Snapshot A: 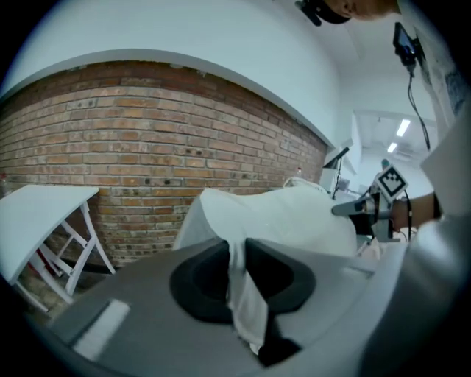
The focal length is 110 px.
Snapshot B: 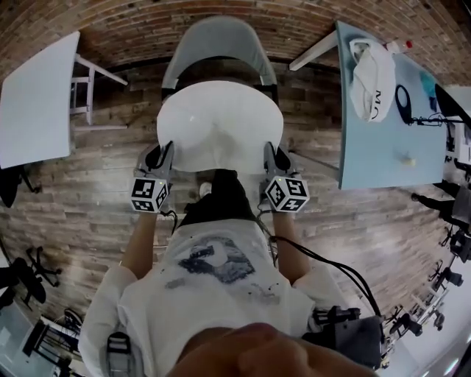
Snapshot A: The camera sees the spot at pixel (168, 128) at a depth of 488 millimetres.
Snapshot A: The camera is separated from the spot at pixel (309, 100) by 741 millimetres.
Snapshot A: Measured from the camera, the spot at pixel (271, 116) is 763 millimetres away.
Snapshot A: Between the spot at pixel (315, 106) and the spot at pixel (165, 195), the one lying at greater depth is the spot at pixel (315, 106).
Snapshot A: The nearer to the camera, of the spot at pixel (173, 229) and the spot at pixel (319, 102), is the spot at pixel (173, 229).
